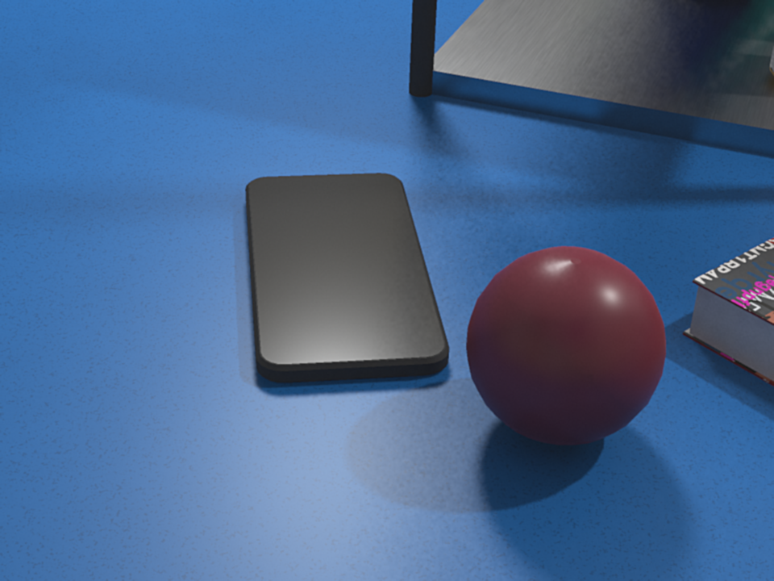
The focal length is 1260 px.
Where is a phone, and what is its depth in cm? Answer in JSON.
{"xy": [339, 281], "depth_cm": 50.2}
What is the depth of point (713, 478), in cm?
42.0
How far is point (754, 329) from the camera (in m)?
0.465
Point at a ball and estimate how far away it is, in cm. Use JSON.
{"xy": [566, 345], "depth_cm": 39.2}
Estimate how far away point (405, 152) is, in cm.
61.7
